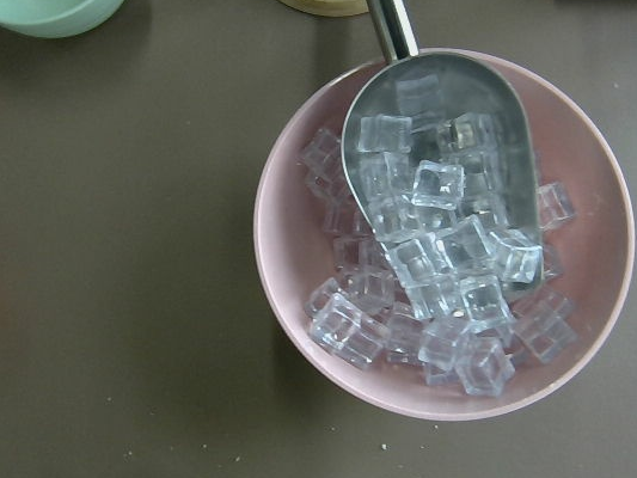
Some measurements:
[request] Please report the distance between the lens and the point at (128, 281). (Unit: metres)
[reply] approximately 0.395 metres
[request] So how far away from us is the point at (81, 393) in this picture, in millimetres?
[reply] approximately 384 millimetres
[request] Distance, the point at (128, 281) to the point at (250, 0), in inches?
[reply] approximately 9.1 inches
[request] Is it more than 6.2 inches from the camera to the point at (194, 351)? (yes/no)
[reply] yes
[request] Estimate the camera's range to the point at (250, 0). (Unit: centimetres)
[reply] approximately 42.6 centimetres
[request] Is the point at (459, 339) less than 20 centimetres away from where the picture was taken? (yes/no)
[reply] no
